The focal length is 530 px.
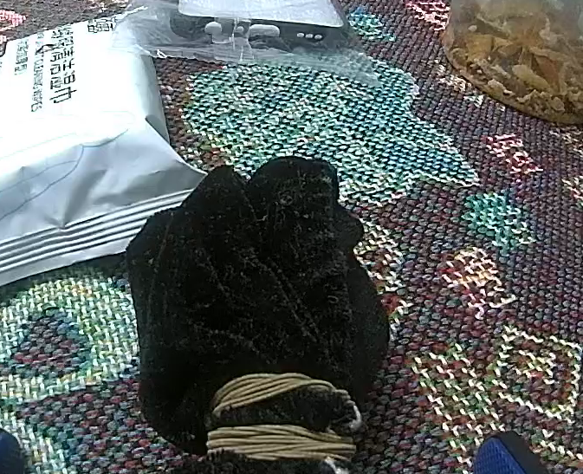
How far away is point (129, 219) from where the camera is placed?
0.439ft

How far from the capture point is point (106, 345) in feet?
0.400

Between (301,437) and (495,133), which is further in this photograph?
(495,133)

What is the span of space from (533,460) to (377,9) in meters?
0.226

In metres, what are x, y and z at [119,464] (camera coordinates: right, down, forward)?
(-0.037, 0.049, 0.103)

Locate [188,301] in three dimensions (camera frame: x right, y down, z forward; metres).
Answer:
(-0.019, 0.012, 0.098)

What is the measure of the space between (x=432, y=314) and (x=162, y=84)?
0.129 m

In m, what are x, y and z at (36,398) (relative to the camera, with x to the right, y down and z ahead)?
(-0.059, 0.037, 0.111)

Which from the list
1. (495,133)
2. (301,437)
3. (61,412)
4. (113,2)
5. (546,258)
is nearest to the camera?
(301,437)

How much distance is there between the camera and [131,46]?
16.6 centimetres

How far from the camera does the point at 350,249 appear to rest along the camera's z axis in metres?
0.115

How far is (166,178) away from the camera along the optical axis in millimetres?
135

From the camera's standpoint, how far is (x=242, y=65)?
0.668 feet

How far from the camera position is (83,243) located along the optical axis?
0.429 feet

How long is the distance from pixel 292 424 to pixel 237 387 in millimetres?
12

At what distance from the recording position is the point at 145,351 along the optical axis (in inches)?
3.77

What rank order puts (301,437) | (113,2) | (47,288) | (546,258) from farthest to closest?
(113,2) → (546,258) → (47,288) → (301,437)

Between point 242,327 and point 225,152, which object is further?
point 225,152

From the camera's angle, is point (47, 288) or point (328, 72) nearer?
point (47, 288)

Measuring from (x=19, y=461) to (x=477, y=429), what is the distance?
4.12 inches

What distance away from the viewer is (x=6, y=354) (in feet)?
0.383
